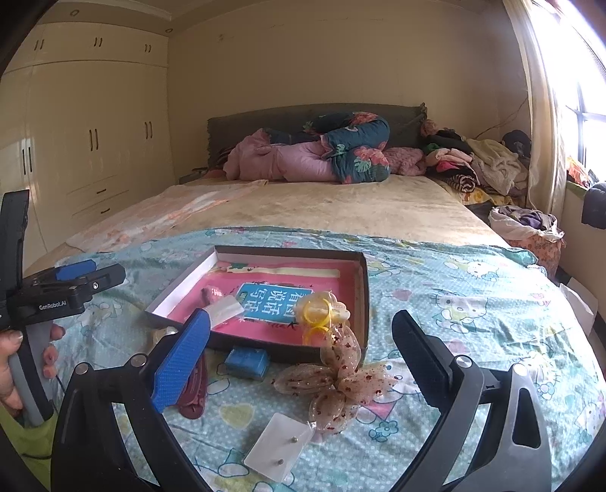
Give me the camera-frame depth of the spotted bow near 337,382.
19 cm
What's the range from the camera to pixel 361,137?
123 cm
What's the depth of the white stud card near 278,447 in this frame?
14 cm
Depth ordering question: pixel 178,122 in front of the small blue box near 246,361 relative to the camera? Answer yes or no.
No
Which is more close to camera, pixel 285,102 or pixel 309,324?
Pixel 309,324
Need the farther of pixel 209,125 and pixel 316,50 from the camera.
Pixel 209,125
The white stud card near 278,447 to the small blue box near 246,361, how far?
10 cm
